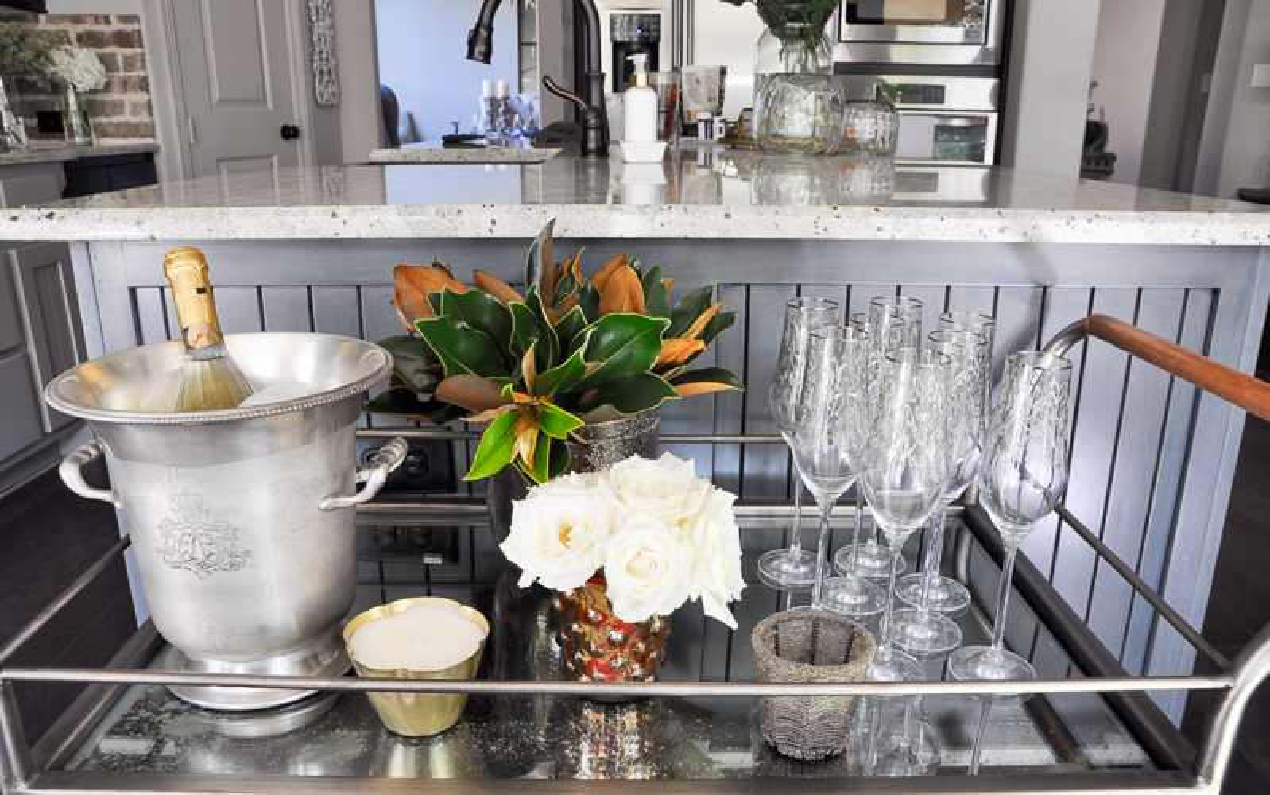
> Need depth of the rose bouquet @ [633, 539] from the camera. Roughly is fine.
72 cm
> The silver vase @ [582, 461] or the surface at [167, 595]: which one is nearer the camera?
the surface at [167, 595]
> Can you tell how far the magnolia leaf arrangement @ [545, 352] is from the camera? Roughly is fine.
83 cm
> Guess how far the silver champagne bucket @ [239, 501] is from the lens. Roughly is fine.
73 cm
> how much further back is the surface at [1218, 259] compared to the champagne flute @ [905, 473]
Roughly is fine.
43 cm
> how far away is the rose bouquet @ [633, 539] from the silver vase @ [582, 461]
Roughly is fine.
21 cm
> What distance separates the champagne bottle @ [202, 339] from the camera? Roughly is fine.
80 cm
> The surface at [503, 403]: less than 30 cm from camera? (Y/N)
N
